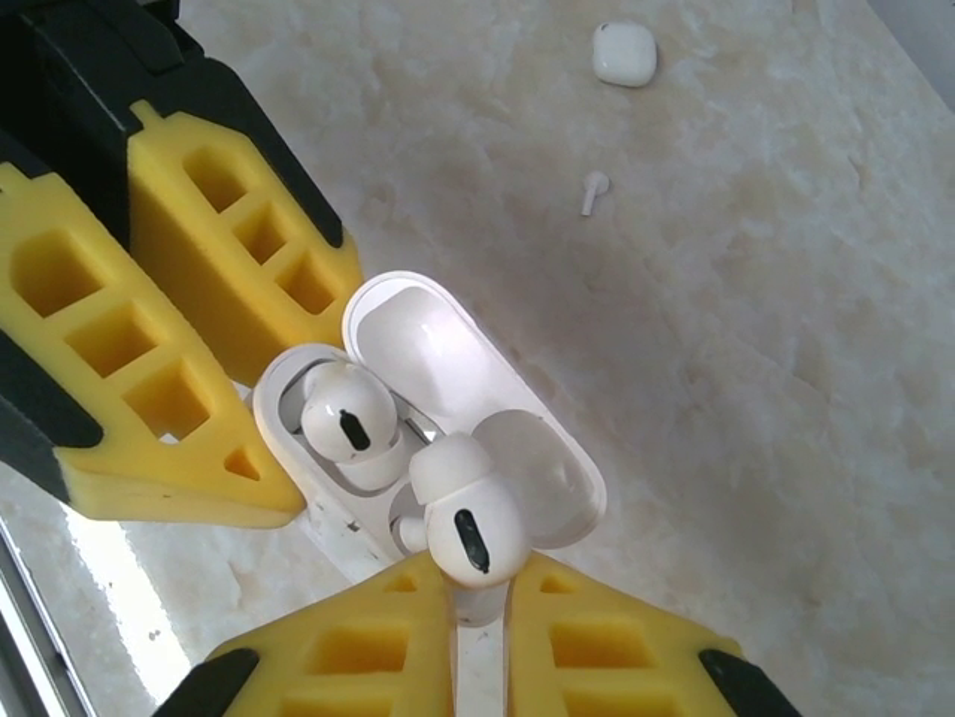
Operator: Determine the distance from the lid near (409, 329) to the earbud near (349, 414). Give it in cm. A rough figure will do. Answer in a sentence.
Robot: In the real scene, the lid near (409, 329) and the earbud near (349, 414) are separated by 2 centimeters, point to point.
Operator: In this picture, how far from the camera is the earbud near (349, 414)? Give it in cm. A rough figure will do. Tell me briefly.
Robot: The earbud near (349, 414) sits 9 centimeters from the camera.
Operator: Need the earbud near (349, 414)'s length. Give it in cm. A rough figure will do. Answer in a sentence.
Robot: Measured end to end, the earbud near (349, 414) is approximately 2 centimeters.
